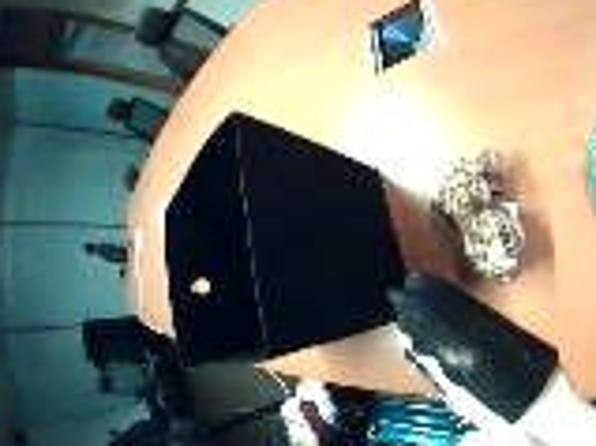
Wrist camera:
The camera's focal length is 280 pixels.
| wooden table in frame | yes |
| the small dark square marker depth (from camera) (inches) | 19.5 |
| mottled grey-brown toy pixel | (x=485, y=219) |
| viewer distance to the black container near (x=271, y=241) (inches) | 11.0 |
